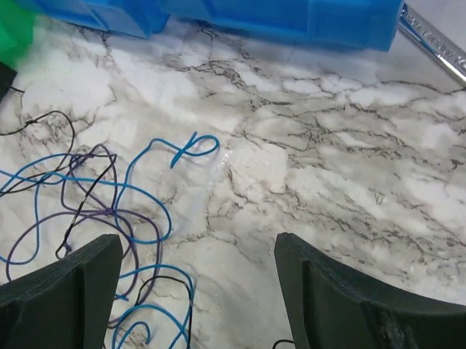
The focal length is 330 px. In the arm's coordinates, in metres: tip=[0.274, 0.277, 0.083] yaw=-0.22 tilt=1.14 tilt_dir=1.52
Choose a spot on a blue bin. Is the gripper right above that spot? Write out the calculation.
Blue bin: at (139, 17)
Going straight down, the gripper lands at: (236, 252)
Offset right in the picture ~ -0.050 m
Offset up in the picture ~ 0.156 m
Picture right, in the arm's axes = (cos(yaw), sin(yaw)) = (cos(-0.22), sin(-0.22)) = (0.976, -0.218)
Picture up, in the arm's axes = (-sin(yaw), cos(yaw)) = (0.218, 0.976)
Move = offset right * picture right + offset up * picture up = -0.050 * (0.976, -0.218) + 0.156 * (0.218, 0.976) = (-0.015, 0.163) m
New position = tip + move = (0.274, 0.277) + (-0.015, 0.163) = (0.259, 0.440) m
Distance to move = sqrt((-0.015)**2 + 0.163**2) = 0.164 m
Lined up (within 0.02 m)? 0.164 >= 0.02, so no
